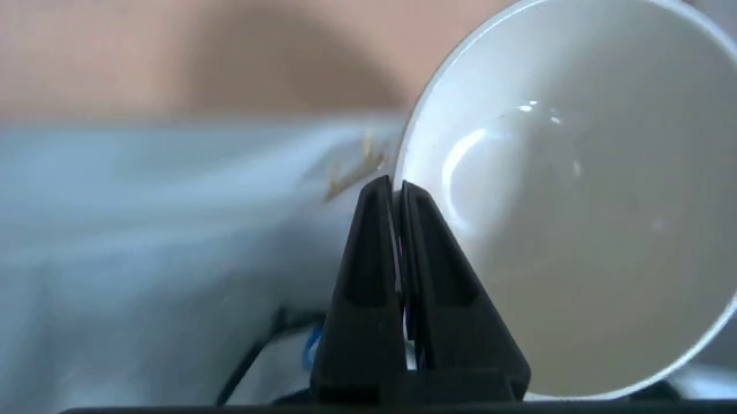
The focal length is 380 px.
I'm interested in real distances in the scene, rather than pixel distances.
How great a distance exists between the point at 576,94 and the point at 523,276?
0.285 ft

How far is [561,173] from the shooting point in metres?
0.179

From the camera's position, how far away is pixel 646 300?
16.2 cm

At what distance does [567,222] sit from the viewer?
182 millimetres

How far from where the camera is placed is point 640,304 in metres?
0.162

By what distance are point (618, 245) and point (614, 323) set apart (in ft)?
0.116

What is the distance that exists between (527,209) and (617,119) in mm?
55

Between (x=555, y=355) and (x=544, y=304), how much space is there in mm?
25

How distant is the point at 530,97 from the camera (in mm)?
167

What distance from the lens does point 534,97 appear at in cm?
16.7

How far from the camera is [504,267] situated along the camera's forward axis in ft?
0.591

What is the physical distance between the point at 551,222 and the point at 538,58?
79mm

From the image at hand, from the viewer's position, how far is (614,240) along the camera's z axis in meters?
0.172

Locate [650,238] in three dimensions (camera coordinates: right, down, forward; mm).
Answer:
(122, 11, 160)

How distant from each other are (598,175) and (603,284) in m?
0.051

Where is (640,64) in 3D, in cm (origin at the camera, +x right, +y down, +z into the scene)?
(10.5, -5.7, 14.3)

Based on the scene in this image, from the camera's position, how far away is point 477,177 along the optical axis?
0.578 feet

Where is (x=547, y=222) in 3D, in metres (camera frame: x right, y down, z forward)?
(0.088, 0.005, 0.184)

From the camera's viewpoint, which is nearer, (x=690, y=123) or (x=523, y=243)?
(x=690, y=123)
